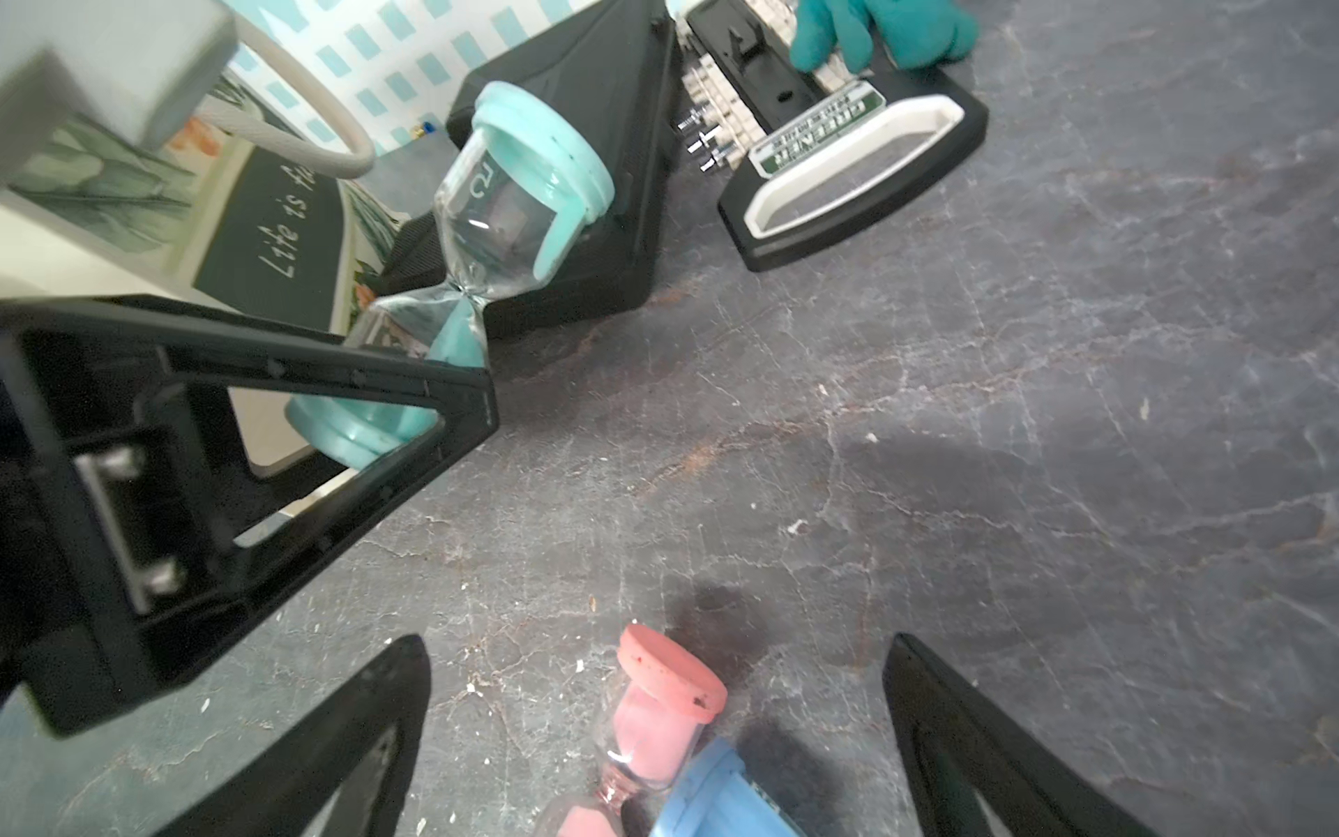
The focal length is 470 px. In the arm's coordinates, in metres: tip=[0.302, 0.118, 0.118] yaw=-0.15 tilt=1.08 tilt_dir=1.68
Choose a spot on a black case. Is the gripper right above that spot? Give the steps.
Black case: pixel (602, 65)
Where the gripper would land: (782, 696)
Error right in the image ~ -0.054 m
Error up in the image ~ 0.327 m
Image right, in the arm's axes = (cos(yaw), sin(yaw)) = (cos(-0.15), sin(-0.15)) = (0.989, -0.149)
Image up, in the arm's axes = (-sin(yaw), cos(yaw)) = (0.149, 0.989)
Move = error right * image right + error up * image up = -0.054 * (0.989, -0.149) + 0.327 * (0.149, 0.989) = (-0.005, 0.331) m
Target = tip + move = (0.302, 0.118) + (-0.005, 0.331) = (0.297, 0.449) m
Length of the move = sqrt((-0.005)**2 + 0.331**2) = 0.331 m
Lined up (within 0.02 m)? 0.331 >= 0.02, so no
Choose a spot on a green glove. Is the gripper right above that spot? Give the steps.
Green glove: pixel (927, 30)
Where the gripper would land: (782, 696)
Error right in the image ~ 0.122 m
Error up in the image ~ 0.280 m
Image right, in the arm's axes = (cos(yaw), sin(yaw)) = (cos(-0.15), sin(-0.15)) = (0.989, -0.149)
Image up, in the arm's axes = (-sin(yaw), cos(yaw)) = (0.149, 0.989)
Move = error right * image right + error up * image up = 0.122 * (0.989, -0.149) + 0.280 * (0.149, 0.989) = (0.162, 0.259) m
Target = tip + move = (0.302, 0.118) + (0.162, 0.259) = (0.464, 0.377) m
Length of the move = sqrt(0.162**2 + 0.259**2) = 0.305 m
Lined up (within 0.02 m)? 0.305 >= 0.02, so no
